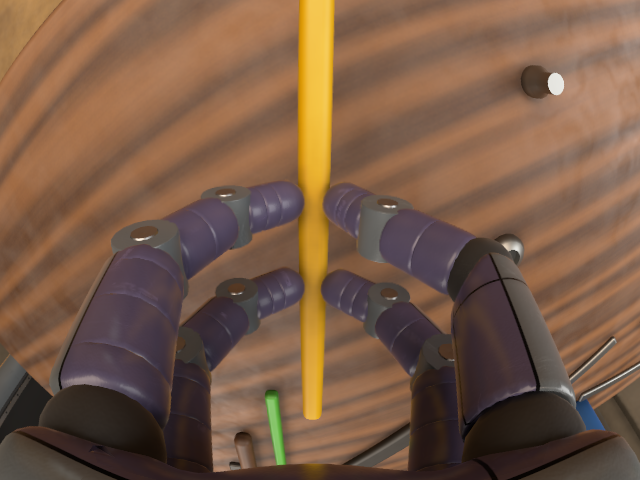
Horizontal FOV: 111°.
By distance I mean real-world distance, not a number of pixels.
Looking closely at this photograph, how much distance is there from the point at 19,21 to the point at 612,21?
164.0 cm

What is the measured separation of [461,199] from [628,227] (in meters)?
0.232

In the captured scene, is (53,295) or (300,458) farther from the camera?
(300,458)

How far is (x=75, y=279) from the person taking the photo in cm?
26.9

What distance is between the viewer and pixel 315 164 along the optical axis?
0.436 ft

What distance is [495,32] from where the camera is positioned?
7.03 inches

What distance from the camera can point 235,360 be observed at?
0.314m

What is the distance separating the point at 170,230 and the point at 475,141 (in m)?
0.215

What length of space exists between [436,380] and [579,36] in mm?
282

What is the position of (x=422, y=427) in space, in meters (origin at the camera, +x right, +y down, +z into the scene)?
(0.031, 0.056, 0.085)

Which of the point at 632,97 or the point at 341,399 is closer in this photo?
the point at 632,97

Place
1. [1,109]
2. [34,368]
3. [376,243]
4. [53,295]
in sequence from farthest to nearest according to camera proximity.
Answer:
1. [34,368]
2. [53,295]
3. [1,109]
4. [376,243]

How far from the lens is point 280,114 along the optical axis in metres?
0.209

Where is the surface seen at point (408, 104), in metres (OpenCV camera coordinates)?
(0.060, -0.092, 0.206)

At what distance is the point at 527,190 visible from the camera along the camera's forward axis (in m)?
0.234

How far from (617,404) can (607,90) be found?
108.1cm

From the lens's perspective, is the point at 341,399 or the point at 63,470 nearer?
the point at 63,470

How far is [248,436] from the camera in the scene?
1.222 feet

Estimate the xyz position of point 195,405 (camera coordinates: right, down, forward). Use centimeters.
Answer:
(-3.8, 5.1, 8.7)

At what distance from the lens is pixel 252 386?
1.096 ft

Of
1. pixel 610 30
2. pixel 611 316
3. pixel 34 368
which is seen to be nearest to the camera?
pixel 610 30

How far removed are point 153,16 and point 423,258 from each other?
230 mm

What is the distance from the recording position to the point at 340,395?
1.123 ft
